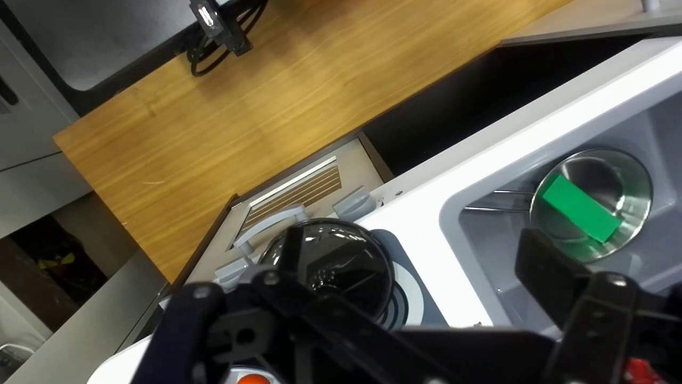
How far should the jaws open to grab the green block? (Unit: inches) 1.2
Estimate, in the real 3D scene, the distance from the silver pan at pixel (x=599, y=173) to the green block at pixel (x=580, y=208). (Unit: inches) 1.6
distance from camera to the green block? (Unit: inches) 15.5
